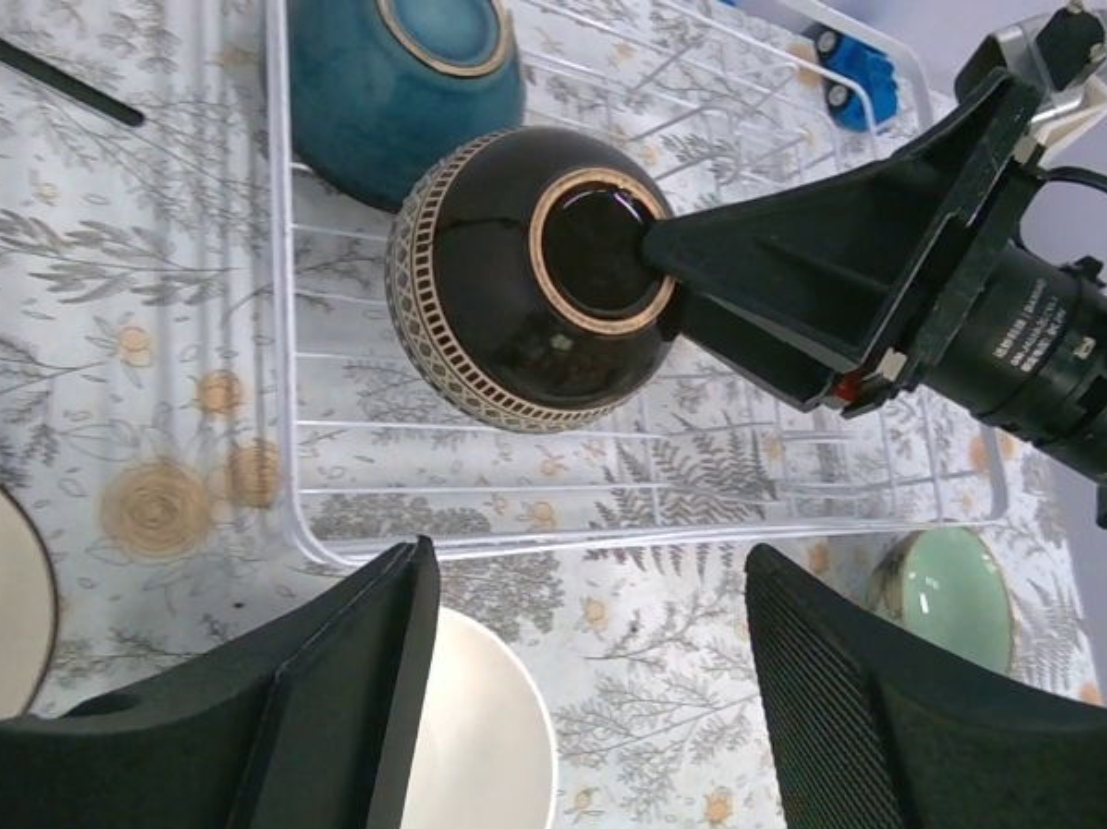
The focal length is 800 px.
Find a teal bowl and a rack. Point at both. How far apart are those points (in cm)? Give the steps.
Teal bowl: at (405, 65), depth ≈ 32.1 cm
Rack: at (705, 466), depth ≈ 48.8 cm
Difference across the image ≈ 22.0 cm
Depth difference = 48.8 − 32.1 = 16.7 cm
Total distance = √(difference across the image² + depth difference²) = √(22.0² + 16.7²) = 27.6 cm
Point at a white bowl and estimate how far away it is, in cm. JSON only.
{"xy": [481, 783], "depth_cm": 30.0}
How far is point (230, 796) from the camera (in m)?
0.068
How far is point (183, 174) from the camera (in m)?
0.350
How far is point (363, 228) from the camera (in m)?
0.393
